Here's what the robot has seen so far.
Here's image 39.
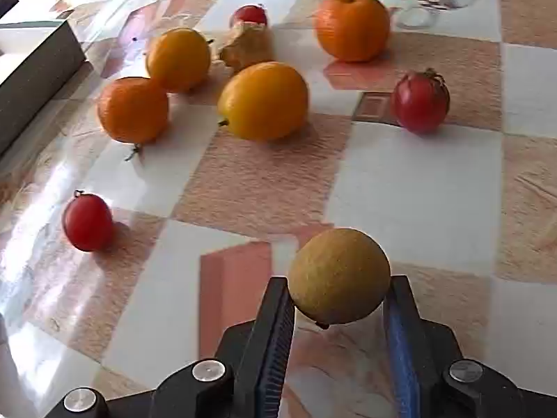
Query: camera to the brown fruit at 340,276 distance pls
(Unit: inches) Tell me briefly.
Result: Maybe 4.0 inches.
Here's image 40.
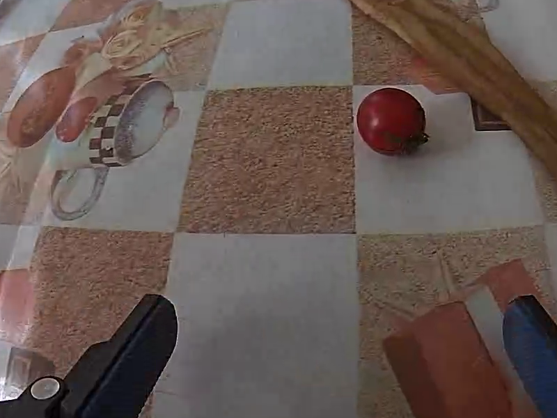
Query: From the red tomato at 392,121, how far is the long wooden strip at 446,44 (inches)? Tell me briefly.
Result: I'd say 2.1 inches.
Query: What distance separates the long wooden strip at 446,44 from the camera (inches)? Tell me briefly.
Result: 6.5 inches or so.
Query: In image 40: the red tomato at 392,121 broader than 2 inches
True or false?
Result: False.
